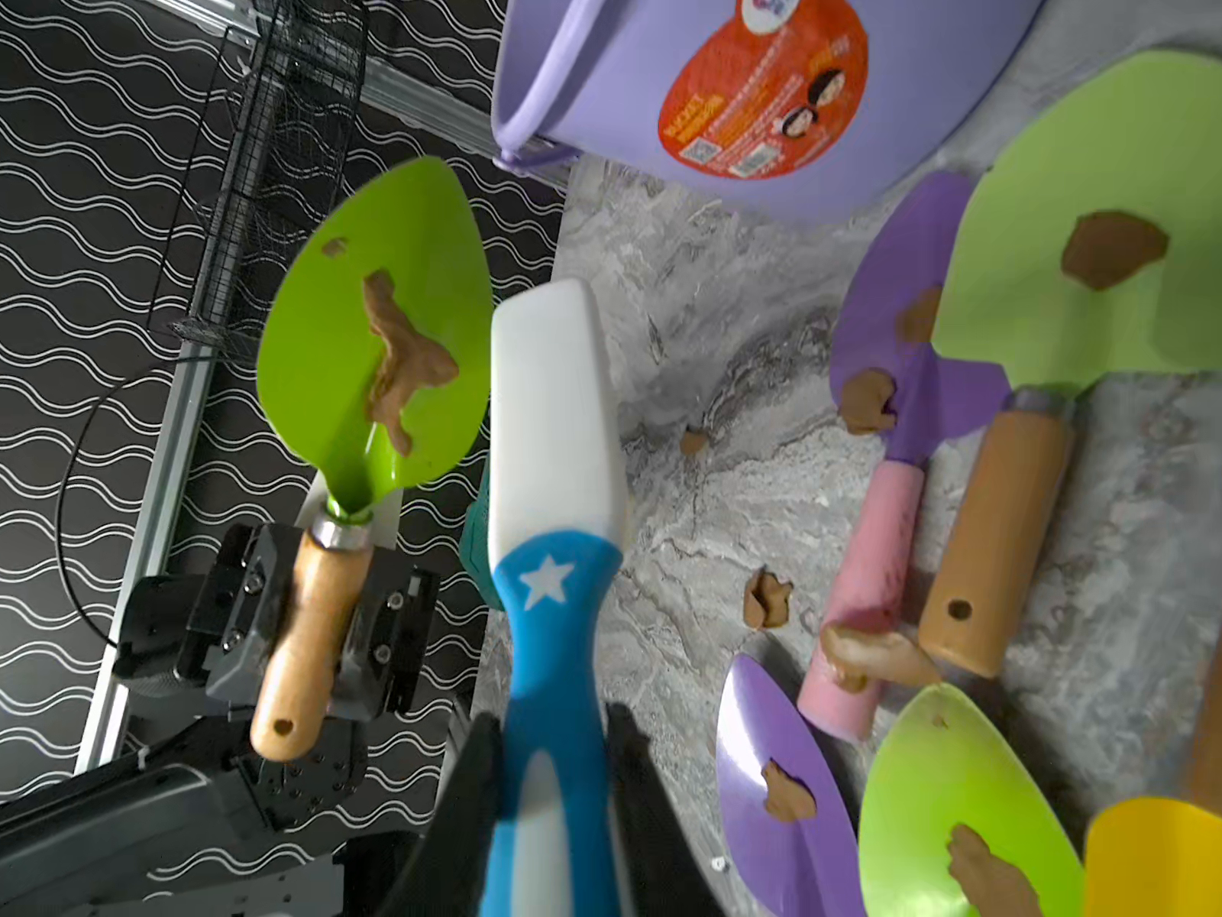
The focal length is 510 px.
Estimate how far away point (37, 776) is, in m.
0.528
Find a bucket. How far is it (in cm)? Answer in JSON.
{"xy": [776, 103], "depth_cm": 20.3}
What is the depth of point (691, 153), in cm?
22.8
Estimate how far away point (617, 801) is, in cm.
7.6
